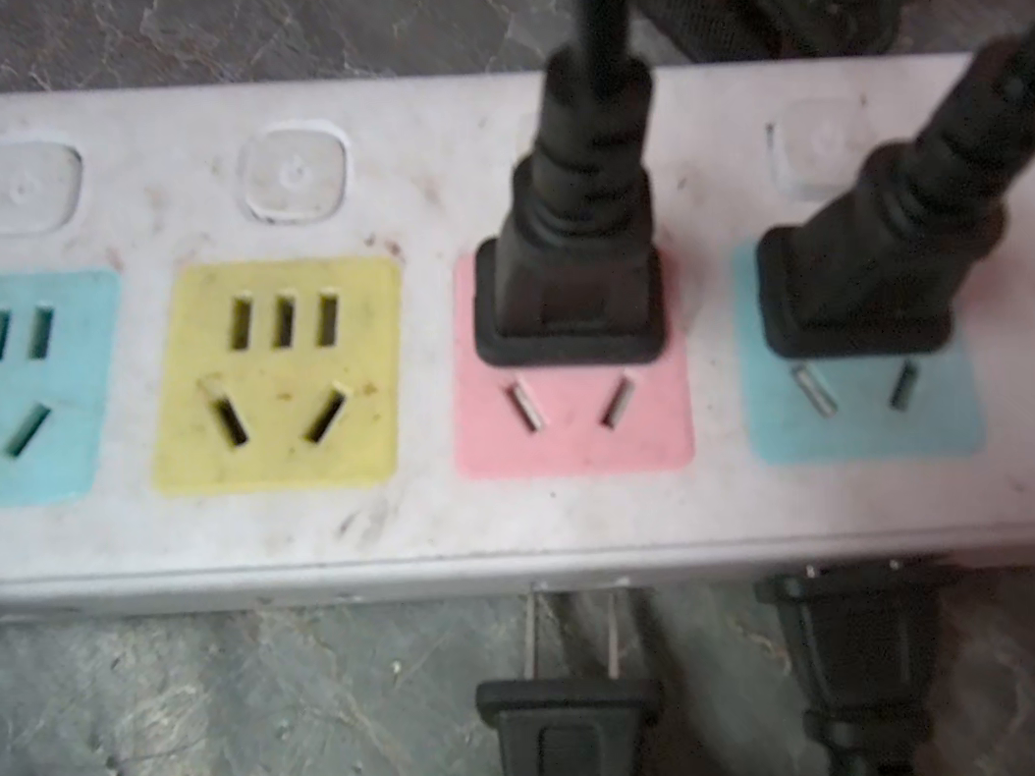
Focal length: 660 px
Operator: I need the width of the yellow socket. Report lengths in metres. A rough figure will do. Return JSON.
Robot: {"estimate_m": 0.03}
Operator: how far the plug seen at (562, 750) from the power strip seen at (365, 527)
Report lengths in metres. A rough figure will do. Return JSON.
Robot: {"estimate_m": 0.04}
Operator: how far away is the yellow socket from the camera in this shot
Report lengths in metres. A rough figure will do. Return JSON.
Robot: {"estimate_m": 0.10}
